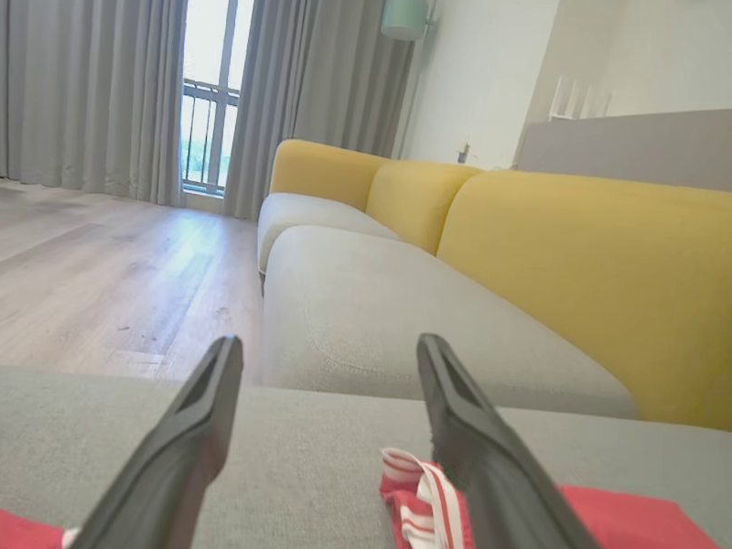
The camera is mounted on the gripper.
how far is it point (88, 102) to point (434, 240)
(Unit: feet) Round it.
9 feet
Tell me how far into the scene point (696, 26) sits, measured from the camera. (Unit: feet) Round it.
5 feet
Identify the one closer to the camera: point (253, 219) or point (468, 485).
point (468, 485)
Guess how far point (88, 102) is from the lens. (Unit: feet) Round it.
10 feet
What distance separates point (696, 26) from point (253, 219)? (Unit: feet) Round it.
9 feet
Is point (29, 214) further away from the camera than point (696, 9)? Yes or no?
yes
